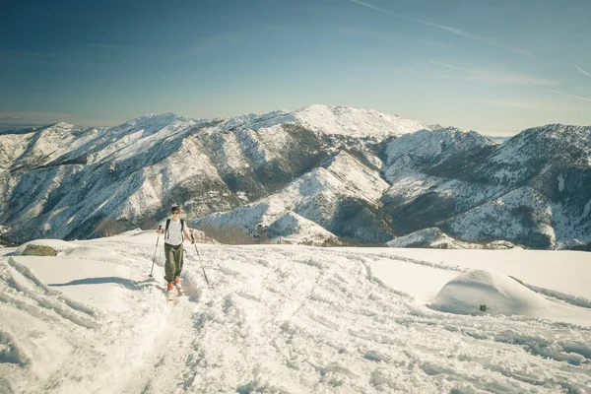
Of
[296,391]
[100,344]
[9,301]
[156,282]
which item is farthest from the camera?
[156,282]

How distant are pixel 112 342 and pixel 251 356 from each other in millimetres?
3010

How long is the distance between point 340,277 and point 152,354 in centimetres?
734

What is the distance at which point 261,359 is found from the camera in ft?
20.3

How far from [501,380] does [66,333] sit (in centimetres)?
853

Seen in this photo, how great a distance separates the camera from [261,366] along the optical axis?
5863mm

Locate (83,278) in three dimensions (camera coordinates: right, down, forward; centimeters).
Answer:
(-688, 263, 960)

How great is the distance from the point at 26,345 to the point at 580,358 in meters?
10.4

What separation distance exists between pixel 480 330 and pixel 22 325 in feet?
33.6

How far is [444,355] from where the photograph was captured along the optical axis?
6.17 m

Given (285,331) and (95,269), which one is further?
(95,269)

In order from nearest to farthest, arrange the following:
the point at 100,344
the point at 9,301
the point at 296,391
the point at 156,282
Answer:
1. the point at 296,391
2. the point at 100,344
3. the point at 9,301
4. the point at 156,282

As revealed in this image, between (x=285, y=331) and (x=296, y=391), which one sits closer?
(x=296, y=391)

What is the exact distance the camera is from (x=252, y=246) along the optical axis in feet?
59.9

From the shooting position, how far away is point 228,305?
8.80m

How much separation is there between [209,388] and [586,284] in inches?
547

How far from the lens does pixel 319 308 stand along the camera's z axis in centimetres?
902

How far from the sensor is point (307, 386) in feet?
17.4

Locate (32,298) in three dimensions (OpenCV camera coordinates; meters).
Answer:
(-7.04, 2.73, 7.95)

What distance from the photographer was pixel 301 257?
48.2 feet

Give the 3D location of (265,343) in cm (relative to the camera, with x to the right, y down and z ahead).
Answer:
(-69, 338, 686)

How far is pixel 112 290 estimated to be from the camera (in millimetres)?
8781

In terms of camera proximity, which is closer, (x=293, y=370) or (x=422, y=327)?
(x=293, y=370)
